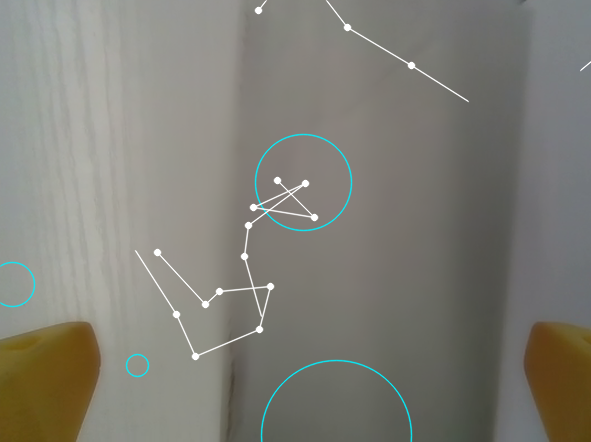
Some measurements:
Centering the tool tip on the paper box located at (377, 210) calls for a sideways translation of 2.3 centimetres right.
